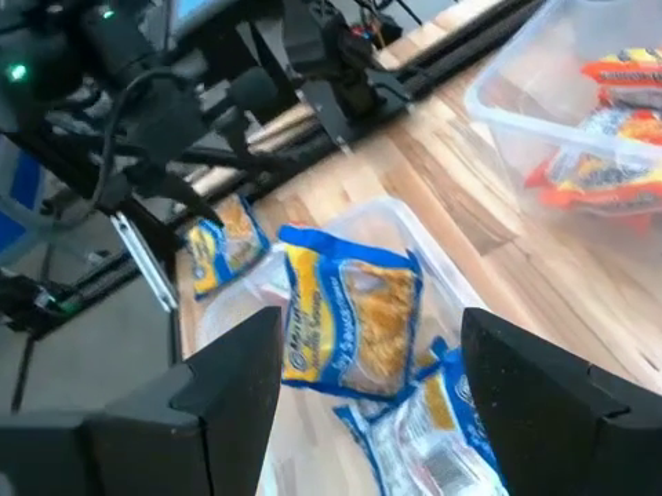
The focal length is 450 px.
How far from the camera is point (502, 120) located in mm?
330

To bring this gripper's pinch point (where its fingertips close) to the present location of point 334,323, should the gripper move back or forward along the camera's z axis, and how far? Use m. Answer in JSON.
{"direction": "forward", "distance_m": 0.212}

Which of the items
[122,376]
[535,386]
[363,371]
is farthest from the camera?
[122,376]

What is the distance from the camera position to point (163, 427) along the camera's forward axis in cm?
5.0

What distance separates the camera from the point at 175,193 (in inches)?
16.26

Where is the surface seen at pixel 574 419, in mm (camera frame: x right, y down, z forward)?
(35, 24, 63)

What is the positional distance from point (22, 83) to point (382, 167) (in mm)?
396

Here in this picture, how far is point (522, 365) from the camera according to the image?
7.7cm

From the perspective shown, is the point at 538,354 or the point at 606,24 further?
the point at 606,24

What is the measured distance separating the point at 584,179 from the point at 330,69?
34.8 centimetres

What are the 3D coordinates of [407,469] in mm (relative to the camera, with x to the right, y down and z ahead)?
(47, 137, 274)

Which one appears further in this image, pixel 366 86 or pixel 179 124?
pixel 366 86

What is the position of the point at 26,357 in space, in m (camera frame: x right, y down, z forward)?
(-1.542, 0.556, 2.242)

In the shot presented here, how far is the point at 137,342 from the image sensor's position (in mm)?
1923

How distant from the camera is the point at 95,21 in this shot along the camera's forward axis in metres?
0.33

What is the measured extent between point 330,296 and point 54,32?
0.891ft

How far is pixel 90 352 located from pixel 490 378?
2300 millimetres

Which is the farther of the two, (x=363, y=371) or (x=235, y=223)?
(x=235, y=223)

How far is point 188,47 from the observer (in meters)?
0.97

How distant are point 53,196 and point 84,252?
499 mm

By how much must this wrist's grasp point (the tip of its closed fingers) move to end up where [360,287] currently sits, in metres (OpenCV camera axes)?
(0.010, 0.008, 0.205)

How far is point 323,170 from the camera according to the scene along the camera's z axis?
64.3 cm

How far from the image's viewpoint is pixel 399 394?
11.91 inches

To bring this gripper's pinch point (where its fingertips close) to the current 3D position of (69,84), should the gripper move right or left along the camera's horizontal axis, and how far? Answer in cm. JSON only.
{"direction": "left", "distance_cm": 21.0}

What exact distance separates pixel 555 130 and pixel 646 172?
6.3 centimetres

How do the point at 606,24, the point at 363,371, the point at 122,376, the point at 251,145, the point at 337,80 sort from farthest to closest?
1. the point at 122,376
2. the point at 251,145
3. the point at 337,80
4. the point at 606,24
5. the point at 363,371

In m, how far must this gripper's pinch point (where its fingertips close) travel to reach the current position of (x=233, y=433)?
0.05
